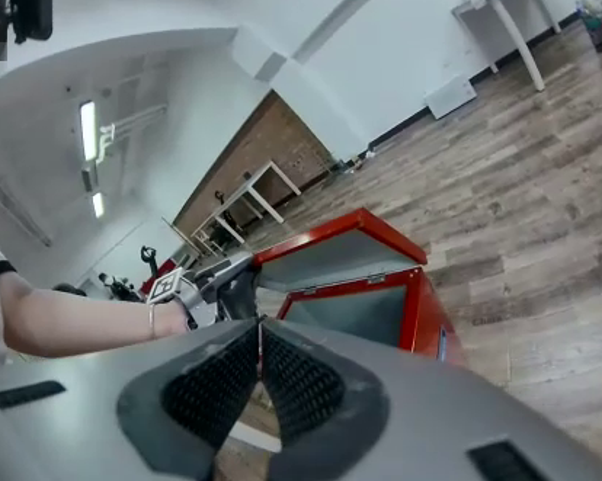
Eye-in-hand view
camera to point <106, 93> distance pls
1.707 m

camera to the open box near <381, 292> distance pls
0.363 m

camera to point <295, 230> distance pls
2.476 m

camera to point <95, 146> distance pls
2.168 m

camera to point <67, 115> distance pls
1.702 m

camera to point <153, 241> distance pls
5.250 m

